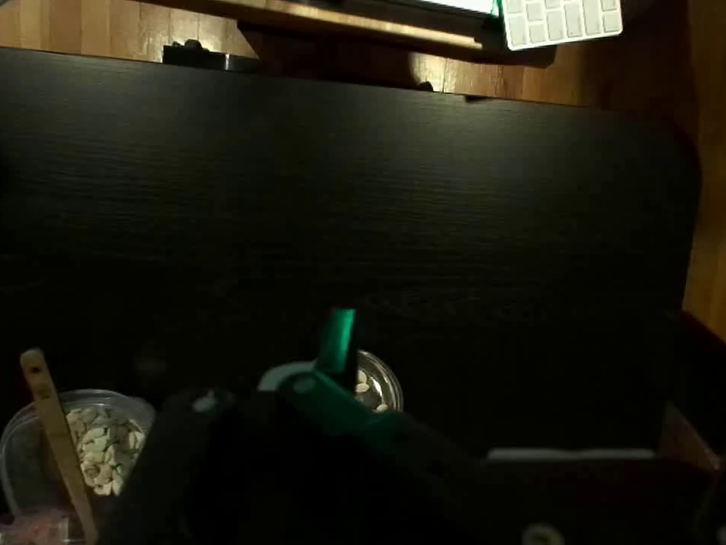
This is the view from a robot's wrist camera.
the surface at <224, 253> camera depth: 63.6 cm
the surface at <548, 115> ↔ the surface at <46, 393> distance: 59.3 cm
the surface at <548, 115> z-depth: 61.4 cm
the surface at <584, 307> depth from viewpoint: 64.9 cm
the surface at <199, 124> observed depth: 61.4 cm
the surface at <189, 75> camera distance: 60.5 cm
additional distance the surface at <495, 86> beyond the surface at <46, 393>: 71.9 cm
